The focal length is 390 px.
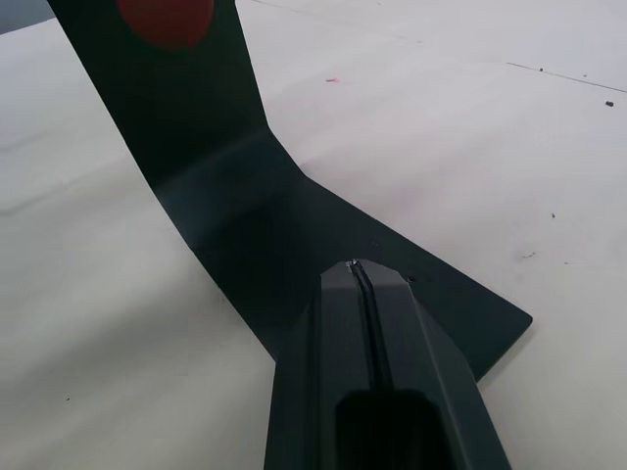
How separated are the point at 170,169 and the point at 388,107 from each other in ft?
0.399

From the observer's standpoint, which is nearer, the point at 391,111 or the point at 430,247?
the point at 430,247

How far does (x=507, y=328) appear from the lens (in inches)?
4.11

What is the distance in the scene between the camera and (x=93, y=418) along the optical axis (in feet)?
0.343

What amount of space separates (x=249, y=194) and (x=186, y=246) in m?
0.030

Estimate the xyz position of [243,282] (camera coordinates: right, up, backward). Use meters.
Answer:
(-0.023, -0.015, -0.125)

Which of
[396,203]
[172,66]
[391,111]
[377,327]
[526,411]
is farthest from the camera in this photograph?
[391,111]

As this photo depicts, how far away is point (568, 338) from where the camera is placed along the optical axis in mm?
101

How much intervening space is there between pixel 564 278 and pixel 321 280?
8.2 cm

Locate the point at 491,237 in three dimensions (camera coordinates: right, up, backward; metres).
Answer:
(0.060, -0.001, -0.131)

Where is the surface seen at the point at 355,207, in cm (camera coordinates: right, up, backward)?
(1.6, 1.1, -14.9)

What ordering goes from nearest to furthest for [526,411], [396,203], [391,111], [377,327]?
[377,327], [526,411], [396,203], [391,111]

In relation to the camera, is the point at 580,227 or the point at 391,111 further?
the point at 391,111

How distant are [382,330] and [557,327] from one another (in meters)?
0.068

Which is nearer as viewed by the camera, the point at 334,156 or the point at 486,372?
the point at 486,372

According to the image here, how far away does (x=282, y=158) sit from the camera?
16.1 cm

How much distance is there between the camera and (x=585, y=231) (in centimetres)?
12.7

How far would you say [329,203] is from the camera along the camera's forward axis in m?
0.146

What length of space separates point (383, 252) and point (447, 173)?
0.055 meters

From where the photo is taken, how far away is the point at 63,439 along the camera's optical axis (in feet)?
0.335

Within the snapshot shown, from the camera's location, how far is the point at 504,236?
0.130 meters

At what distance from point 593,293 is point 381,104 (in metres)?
0.139

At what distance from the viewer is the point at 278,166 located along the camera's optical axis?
0.158 metres
